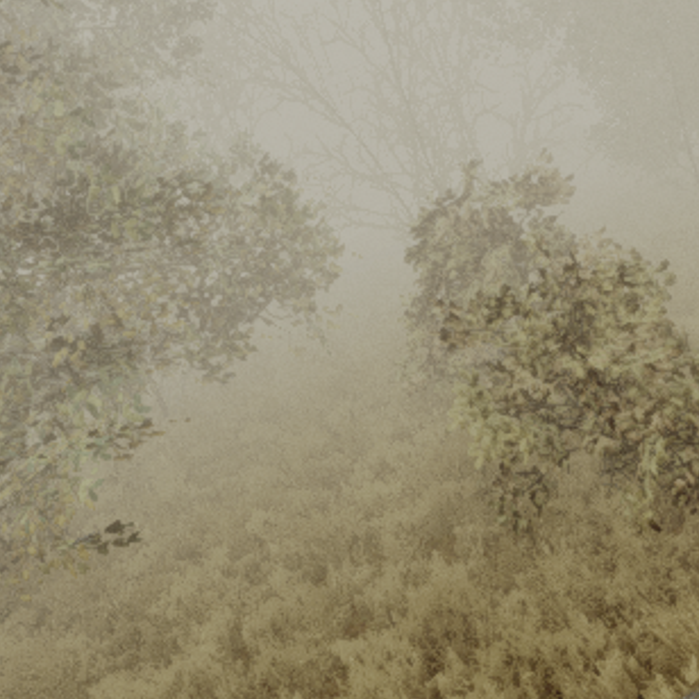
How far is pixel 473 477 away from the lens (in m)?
7.69

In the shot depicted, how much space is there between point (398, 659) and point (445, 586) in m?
0.63

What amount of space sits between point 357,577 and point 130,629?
2391mm

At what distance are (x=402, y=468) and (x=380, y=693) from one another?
13.2 ft

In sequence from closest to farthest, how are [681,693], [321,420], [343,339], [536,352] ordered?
1. [681,693]
2. [536,352]
3. [321,420]
4. [343,339]

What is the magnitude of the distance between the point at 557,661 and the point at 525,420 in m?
1.84

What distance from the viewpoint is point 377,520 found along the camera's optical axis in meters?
7.24

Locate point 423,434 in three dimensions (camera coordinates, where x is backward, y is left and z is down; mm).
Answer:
(-9565, -1007, 1117)

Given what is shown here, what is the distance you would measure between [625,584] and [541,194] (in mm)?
6031

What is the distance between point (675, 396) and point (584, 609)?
1.78m

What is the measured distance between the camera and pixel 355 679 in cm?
494

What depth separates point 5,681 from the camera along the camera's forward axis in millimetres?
6875

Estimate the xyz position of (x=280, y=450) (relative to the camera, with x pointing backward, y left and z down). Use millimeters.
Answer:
(-11136, 1011, 1525)

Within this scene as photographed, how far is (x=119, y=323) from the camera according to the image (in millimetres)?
7928

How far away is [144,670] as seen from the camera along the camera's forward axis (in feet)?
22.3

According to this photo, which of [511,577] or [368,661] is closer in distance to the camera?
[368,661]

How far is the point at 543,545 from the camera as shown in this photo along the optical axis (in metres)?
6.35

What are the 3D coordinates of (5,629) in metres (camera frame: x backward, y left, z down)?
(-8.61, 3.91, 3.21)

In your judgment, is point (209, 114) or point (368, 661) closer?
point (368, 661)

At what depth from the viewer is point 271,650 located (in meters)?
5.82

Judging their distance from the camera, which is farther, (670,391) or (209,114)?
(209,114)

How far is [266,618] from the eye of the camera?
6358mm

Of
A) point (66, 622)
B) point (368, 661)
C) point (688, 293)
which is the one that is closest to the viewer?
point (368, 661)
